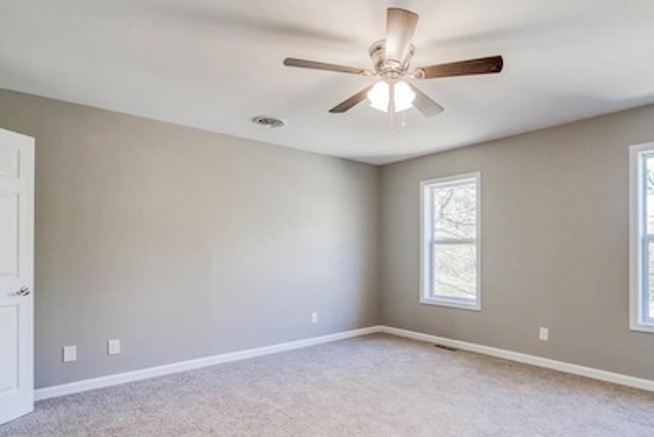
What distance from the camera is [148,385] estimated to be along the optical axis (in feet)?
12.2

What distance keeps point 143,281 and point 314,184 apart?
2.28 m

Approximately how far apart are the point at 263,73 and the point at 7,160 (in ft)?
6.07

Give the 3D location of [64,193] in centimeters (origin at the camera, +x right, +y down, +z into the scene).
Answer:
(-213, -18, 372)

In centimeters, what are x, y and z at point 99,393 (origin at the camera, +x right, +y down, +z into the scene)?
(-187, 147, 354)

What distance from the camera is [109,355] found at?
3.78 m

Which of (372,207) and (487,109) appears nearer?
(487,109)

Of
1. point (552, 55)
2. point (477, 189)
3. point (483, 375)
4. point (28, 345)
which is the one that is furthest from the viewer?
point (477, 189)

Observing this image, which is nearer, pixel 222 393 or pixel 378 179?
pixel 222 393

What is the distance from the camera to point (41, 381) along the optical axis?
3.44 m

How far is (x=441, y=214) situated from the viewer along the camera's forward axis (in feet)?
17.6

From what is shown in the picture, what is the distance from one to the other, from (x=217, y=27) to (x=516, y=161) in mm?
3276

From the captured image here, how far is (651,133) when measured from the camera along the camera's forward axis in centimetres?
342

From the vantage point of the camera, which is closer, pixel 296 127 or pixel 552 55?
pixel 552 55

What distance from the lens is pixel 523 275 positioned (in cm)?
426

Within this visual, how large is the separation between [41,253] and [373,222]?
151 inches

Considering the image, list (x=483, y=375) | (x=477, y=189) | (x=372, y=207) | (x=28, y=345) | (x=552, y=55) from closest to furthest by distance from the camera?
(x=552, y=55) < (x=28, y=345) < (x=483, y=375) < (x=477, y=189) < (x=372, y=207)

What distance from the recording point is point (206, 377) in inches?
154

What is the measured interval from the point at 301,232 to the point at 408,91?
292 centimetres

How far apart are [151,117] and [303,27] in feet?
7.35

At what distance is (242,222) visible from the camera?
4726 mm

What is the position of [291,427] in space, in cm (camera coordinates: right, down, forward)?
(-23, 142, 273)

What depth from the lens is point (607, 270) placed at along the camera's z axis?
361 centimetres
